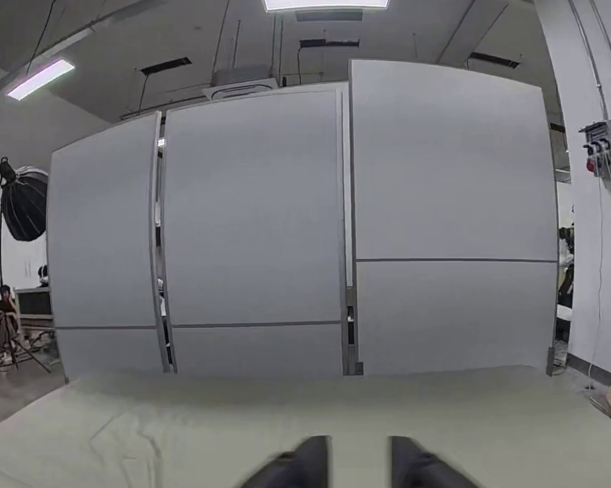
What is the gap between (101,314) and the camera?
1688 millimetres

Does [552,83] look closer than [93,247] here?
No

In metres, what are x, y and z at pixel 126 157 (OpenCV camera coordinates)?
(-1.072, -0.553, 1.702)

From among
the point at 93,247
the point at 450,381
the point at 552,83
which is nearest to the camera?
the point at 450,381

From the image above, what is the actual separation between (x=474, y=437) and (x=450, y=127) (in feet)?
4.857

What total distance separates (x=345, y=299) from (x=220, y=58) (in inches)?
257.04

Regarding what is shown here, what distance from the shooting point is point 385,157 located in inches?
60.44

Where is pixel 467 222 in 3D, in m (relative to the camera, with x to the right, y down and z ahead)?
(0.813, -0.136, 1.480)

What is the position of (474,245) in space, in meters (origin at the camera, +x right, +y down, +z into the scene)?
(0.856, -0.020, 1.470)

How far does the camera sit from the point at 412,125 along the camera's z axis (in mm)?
1529

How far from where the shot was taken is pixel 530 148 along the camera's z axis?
1.470 m

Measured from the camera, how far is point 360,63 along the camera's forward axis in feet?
5.145

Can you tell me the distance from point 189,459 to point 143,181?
1519mm

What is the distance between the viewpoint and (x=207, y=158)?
5.446 feet

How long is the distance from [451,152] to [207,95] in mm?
4024

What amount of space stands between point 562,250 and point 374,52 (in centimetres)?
555.6

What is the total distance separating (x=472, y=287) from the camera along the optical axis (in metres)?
1.463

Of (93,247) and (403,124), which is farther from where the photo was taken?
(93,247)

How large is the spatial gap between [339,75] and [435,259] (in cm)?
617.9

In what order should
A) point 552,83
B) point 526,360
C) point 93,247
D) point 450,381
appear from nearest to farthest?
1. point 450,381
2. point 526,360
3. point 93,247
4. point 552,83

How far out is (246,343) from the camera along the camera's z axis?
1.591 metres

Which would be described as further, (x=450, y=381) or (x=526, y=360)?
(x=526, y=360)

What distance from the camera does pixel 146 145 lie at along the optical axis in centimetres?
168.8
